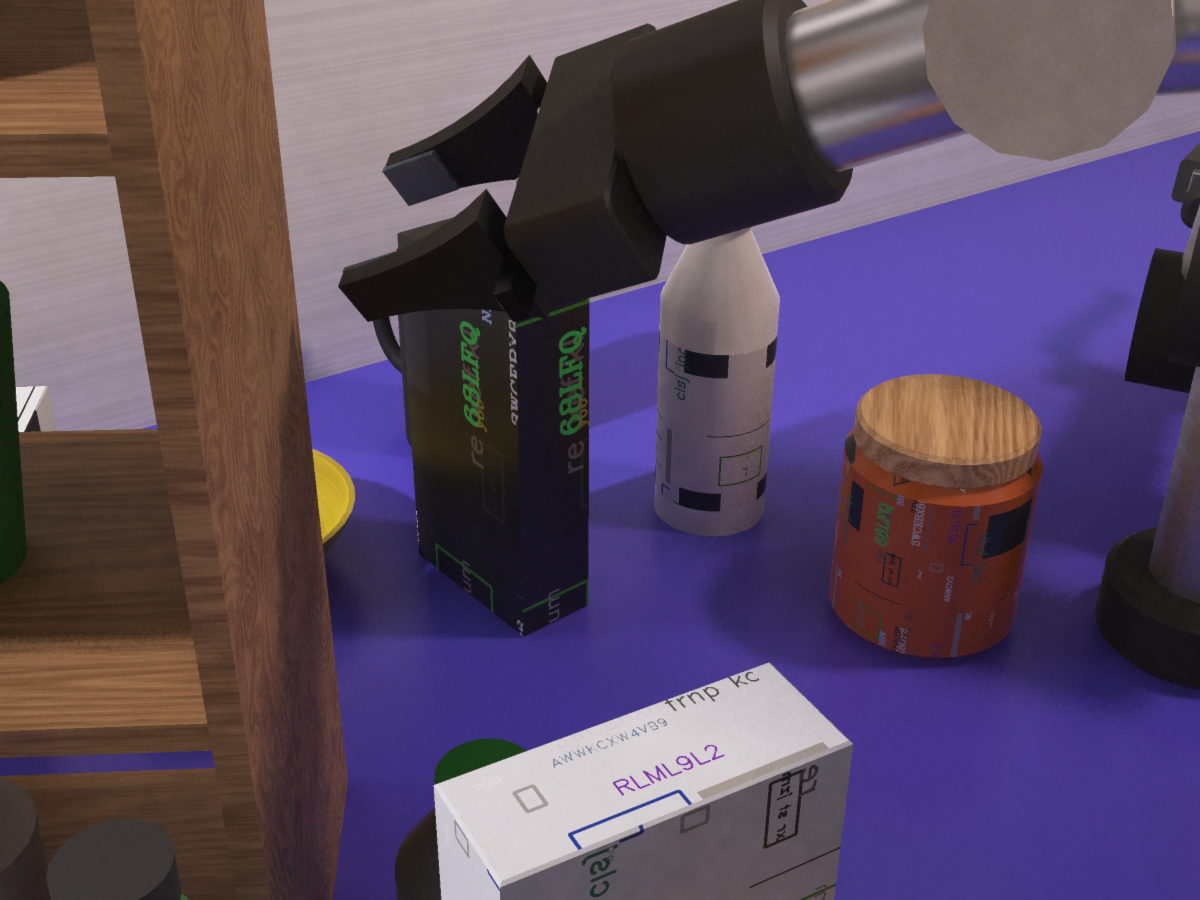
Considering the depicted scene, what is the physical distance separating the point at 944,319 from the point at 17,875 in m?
0.669

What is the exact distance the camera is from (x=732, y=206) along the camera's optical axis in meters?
0.416

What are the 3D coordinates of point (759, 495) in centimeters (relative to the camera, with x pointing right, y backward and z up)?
(8.1, -74.7, -2.3)

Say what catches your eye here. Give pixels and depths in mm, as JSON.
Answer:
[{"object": "bottle", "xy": [715, 386], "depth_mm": 700}, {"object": "box", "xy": [502, 453], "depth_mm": 632}]

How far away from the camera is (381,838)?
56.4 cm

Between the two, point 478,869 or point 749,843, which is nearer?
point 478,869

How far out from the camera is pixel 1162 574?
0.649 metres

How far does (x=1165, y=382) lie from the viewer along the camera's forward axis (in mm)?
694

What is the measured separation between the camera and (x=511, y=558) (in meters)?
0.656

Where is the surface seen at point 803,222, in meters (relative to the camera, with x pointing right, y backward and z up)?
(0.148, -1.070, 0.165)

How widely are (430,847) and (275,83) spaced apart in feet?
1.629

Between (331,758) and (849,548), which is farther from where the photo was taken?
(849,548)

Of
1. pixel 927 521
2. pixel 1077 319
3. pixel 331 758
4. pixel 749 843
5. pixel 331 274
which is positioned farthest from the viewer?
pixel 1077 319

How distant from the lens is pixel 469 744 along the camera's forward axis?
43.7 cm

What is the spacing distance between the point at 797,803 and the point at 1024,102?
0.599 ft

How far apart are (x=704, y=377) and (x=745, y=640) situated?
126 millimetres

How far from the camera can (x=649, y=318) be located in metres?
0.963

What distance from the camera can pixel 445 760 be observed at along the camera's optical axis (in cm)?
43.1
